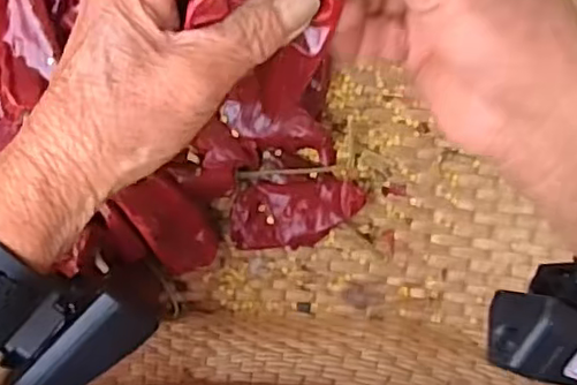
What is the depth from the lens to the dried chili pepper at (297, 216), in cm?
39.8
